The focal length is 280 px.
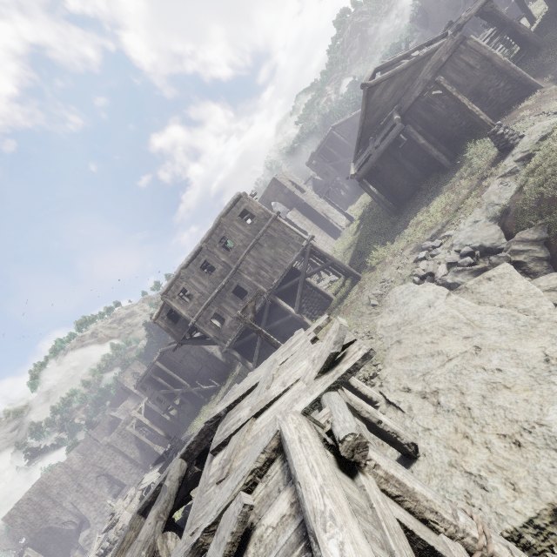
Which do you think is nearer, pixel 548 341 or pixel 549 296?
pixel 548 341

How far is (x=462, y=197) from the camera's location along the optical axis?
46.0 ft

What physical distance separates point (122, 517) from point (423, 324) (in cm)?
2412

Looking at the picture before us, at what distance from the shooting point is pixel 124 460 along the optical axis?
3900 centimetres

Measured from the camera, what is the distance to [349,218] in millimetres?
36688

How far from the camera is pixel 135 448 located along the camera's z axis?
131 ft

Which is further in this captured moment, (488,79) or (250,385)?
(488,79)

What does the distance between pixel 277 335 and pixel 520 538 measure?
701 inches

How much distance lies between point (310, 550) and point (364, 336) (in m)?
10.6

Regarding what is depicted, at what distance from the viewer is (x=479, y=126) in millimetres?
18094

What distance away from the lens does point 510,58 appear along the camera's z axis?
21156mm

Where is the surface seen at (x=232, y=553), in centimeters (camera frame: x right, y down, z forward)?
(-44, 265, 269)

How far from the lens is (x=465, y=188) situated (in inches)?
568

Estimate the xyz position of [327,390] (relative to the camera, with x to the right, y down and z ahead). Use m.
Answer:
(0.70, 1.59, 3.95)

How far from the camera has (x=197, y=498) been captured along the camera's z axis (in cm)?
423

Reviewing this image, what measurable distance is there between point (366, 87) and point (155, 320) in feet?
73.5

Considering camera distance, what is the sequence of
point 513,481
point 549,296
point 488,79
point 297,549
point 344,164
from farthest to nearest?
1. point 344,164
2. point 488,79
3. point 549,296
4. point 513,481
5. point 297,549

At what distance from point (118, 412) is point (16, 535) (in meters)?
50.8

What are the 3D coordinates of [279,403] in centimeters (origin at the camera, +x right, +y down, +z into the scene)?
(2, 213, 475)

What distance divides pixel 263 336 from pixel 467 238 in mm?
9333

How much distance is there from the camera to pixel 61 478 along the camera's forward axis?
4922 cm

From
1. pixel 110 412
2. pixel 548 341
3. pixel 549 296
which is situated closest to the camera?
pixel 548 341

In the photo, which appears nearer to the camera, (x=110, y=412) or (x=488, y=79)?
(x=488, y=79)
